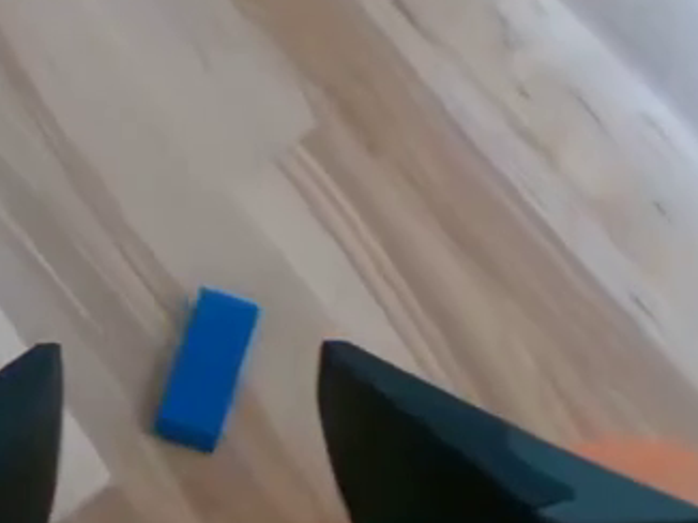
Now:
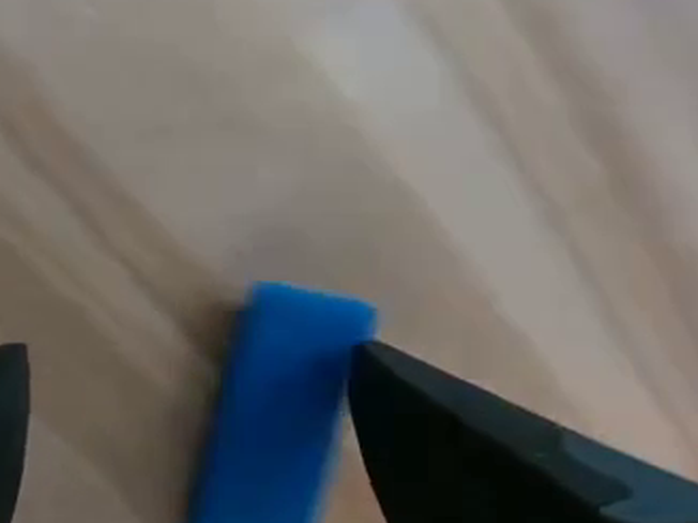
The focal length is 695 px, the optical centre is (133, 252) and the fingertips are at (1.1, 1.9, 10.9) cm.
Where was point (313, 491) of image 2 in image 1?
[227, 406]
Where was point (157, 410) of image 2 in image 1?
[147, 349]
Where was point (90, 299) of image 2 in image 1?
[122, 289]
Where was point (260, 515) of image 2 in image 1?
[196, 417]
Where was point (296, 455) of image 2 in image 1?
[218, 383]
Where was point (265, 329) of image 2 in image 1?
[204, 311]
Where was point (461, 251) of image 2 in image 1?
[306, 282]
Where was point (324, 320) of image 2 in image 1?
[233, 309]
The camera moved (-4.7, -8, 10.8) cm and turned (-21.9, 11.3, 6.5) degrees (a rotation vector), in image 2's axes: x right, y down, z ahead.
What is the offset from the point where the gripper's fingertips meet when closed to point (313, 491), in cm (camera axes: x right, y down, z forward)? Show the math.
Same point in image 1: (227, 406)
Lens distortion: small
With the camera's turn undone = (227, 406) rotated by (21.9, -11.3, -6.5) degrees = (89, 133)
Parallax in y = 133 - 491 = -358 px
Pixels from centre = 133 - 252 = -119 px
Depth = (focal length * move down - pixels from centre * move ahead) / parallax = (695 * (-8) - (-119) * 10.8) / (-358) = (-5560 - (-1285.2)) / (-358) = -4274.8 / (-358) = 11.9 cm
Right of the camera = (x - centre x) * depth / focal length = (313 - 133) * 11.9 / 695 = 3.1 cm
Down from the camera = (y - centre y) * depth / focal length = (491 - 252) * 11.9 / 695 = 4.1 cm
Offset = (right, down, depth) - fingertips = (3.1, 4.1, 11.9) - (1.1, 1.9, 10.9) = (2.0, 2.2, 1.0) cm
Between the fingers? no
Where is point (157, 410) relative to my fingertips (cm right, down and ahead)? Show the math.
Same point in image 1: (147, 349)
Lens distortion: small
With the camera's turn undone = (147, 349) rotated by (21.9, -11.3, -6.5) degrees = (2, 84)
Parallax in y = 84 - 410 = -326 px
Pixels from centre = 84 - 252 = -168 px
Depth = (focal length * move down - pixels from centre * move ahead) / parallax = (695 * (-8) - (-168) * 10.8) / (-326) = (-5560 - (-1814.4)) / (-326) = -3745.6 / (-326) = 11.5 cm
Right of the camera = (x - centre x) * depth / focal length = (157 - 133) * 11.5 / 695 = 0.4 cm
Down from the camera = (y - centre y) * depth / focal length = (410 - 252) * 11.5 / 695 = 2.6 cm
Offset = (right, down, depth) - fingertips = (0.4, 2.6, 11.5) - (1.1, 1.9, 10.9) = (-0.7, 0.7, 0.6) cm
Between the fingers? yes
